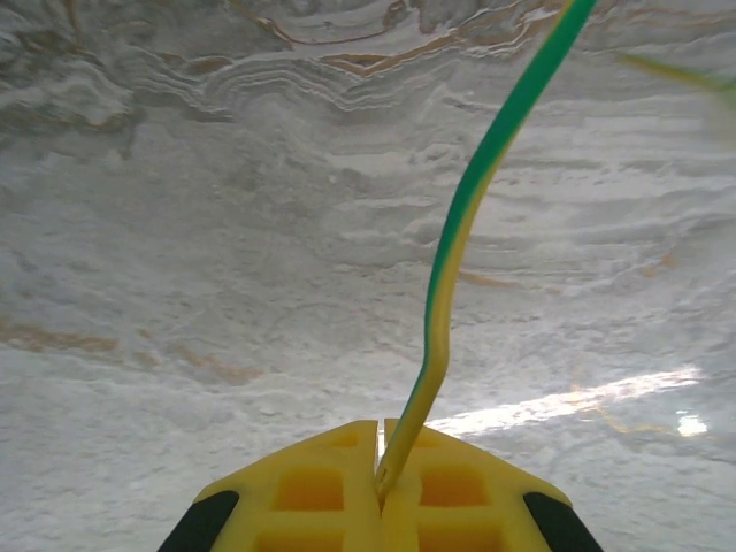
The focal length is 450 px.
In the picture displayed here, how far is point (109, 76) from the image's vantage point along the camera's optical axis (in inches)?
6.04

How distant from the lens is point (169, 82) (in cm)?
15.3

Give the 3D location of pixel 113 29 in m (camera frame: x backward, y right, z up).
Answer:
(-0.152, -0.089, 0.084)

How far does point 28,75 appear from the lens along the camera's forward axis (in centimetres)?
15.5

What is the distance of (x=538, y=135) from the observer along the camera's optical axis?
0.147m

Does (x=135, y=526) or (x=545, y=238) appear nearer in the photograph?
(x=545, y=238)

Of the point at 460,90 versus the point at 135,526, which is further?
the point at 135,526

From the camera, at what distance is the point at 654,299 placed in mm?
151

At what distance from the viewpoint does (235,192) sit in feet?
0.510

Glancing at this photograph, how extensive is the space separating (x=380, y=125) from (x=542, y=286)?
0.253ft

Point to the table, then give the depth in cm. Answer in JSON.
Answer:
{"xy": [173, 229], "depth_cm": 15.8}

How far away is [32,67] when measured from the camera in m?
0.155

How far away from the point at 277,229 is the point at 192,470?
97mm

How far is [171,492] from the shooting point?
0.557 feet

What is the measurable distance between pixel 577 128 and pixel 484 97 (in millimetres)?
32

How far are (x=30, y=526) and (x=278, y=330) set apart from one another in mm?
129

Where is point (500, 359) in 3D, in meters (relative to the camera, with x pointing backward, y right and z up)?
(-0.157, 0.044, -0.029)

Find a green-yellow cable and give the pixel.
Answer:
(458,237)
